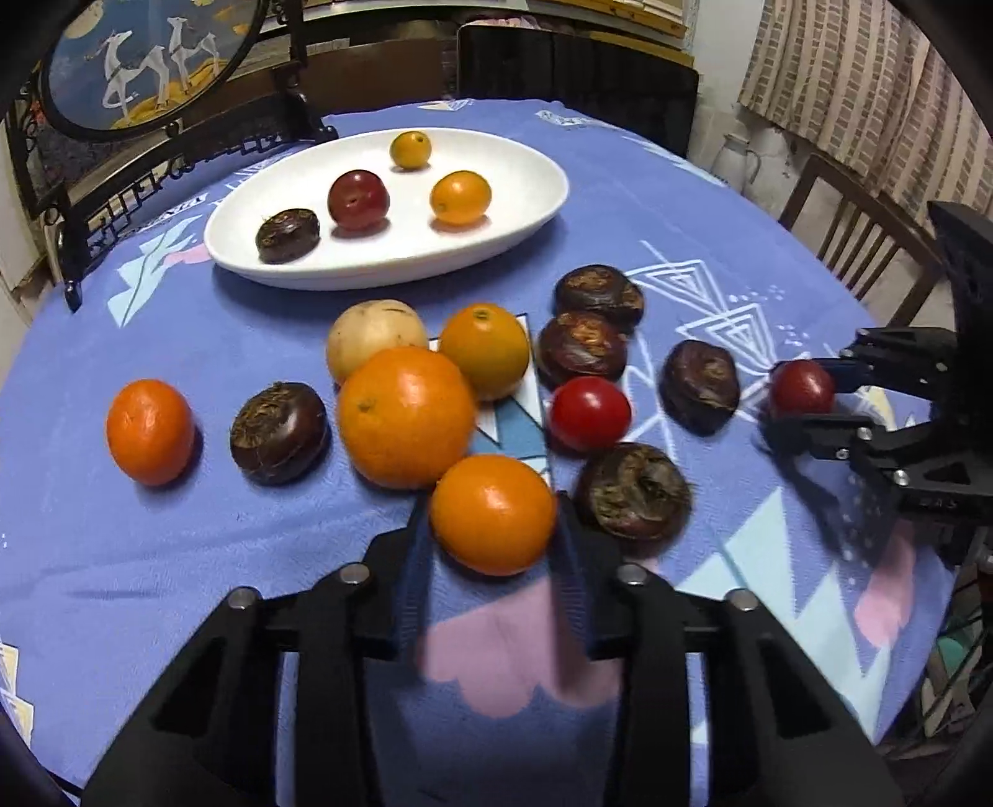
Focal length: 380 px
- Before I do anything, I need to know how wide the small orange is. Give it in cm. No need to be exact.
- The small orange is approximately 4 cm in width.
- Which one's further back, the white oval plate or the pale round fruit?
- Of the white oval plate and the pale round fruit, the more remote from the camera is the white oval plate.
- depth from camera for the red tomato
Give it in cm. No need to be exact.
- The distance from the camera to the red tomato is 13 cm.
